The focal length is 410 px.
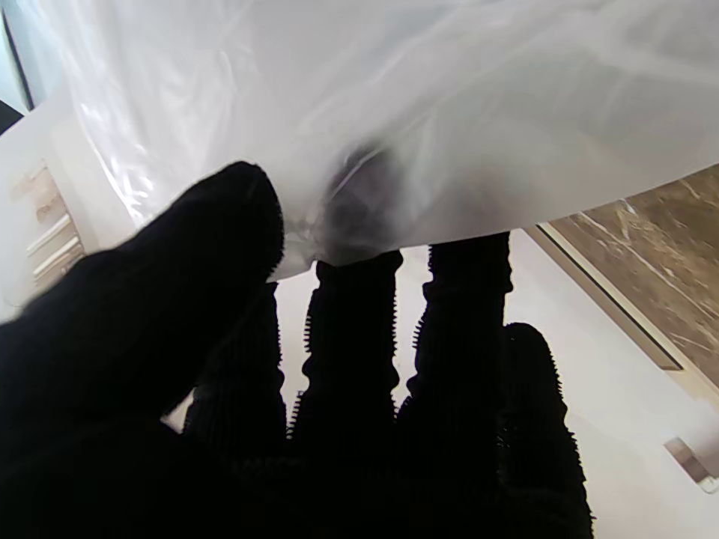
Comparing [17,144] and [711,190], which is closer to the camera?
[711,190]

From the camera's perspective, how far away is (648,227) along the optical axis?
1.205 feet

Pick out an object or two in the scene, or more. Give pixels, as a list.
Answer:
- white glove [403,111]

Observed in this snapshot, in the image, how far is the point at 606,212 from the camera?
1.328 ft

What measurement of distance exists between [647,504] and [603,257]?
0.282m

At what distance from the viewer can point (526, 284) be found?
0.601 meters

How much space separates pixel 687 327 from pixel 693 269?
0.090 meters

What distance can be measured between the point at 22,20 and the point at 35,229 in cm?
184.5

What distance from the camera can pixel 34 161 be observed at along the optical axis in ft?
2.651

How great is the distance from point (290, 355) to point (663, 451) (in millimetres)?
479

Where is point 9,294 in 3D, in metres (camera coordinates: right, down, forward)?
(-0.653, 0.046, 0.695)

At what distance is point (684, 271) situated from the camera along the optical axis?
0.365m

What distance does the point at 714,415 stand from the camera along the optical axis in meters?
0.499

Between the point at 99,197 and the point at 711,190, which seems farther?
the point at 99,197

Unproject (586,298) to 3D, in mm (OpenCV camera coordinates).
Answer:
(299, 39, 578)

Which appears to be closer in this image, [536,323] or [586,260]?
[586,260]

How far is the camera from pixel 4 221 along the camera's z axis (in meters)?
0.770

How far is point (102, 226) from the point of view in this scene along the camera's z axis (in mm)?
705
